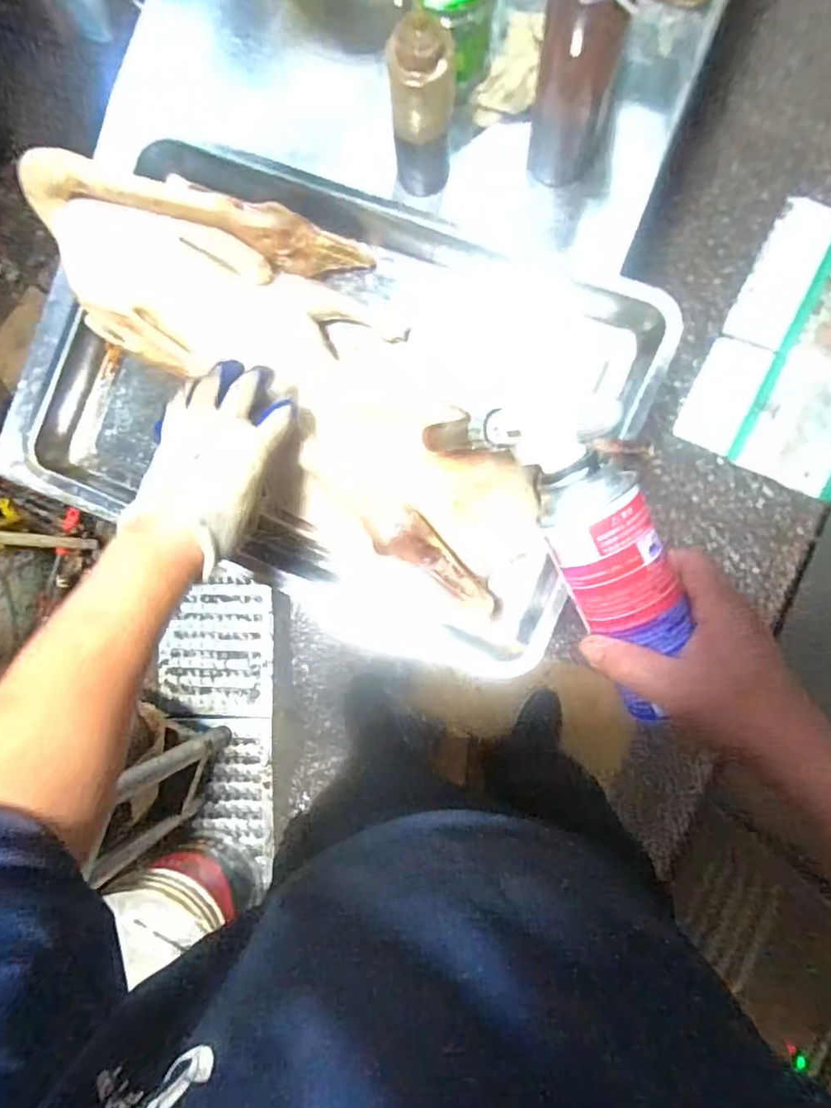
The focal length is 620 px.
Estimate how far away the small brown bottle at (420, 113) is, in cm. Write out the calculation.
Edges: (416, 4), (423, 197)
Actual span ≈ 18.2 cm
Span in pixels = √((423 − 416)² + (197 − 4)²) = 193 px
Depth = focal length × actual span / span in pixels = 620 × 18.2 / 193 = 58.5 cm
